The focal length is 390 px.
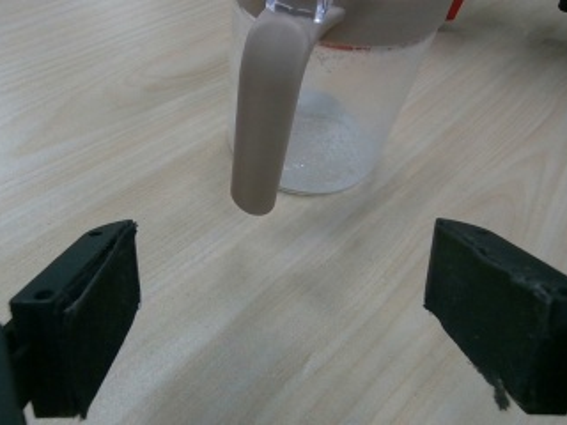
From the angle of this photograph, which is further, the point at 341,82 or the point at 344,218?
the point at 344,218

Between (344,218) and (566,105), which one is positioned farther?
(566,105)

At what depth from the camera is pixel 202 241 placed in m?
0.16

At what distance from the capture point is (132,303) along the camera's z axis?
0.09 metres

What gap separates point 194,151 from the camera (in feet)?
0.63

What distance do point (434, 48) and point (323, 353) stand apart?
0.25m

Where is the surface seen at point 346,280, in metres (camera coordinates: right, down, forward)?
(0.025, 0.028, 0.158)

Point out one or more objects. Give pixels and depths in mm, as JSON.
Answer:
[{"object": "jar", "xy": [337, 98], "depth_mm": 141}]

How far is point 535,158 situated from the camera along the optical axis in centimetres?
22.4

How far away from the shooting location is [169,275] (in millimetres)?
148

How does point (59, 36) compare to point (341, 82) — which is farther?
point (59, 36)

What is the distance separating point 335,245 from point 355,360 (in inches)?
1.92

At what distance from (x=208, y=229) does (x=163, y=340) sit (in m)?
0.05

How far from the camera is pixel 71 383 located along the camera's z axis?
0.206 feet

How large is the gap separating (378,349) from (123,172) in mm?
134

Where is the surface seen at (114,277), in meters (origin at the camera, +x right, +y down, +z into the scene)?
(-0.036, 0.014, 0.079)

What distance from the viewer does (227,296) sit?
0.15m

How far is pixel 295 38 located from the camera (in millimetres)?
102
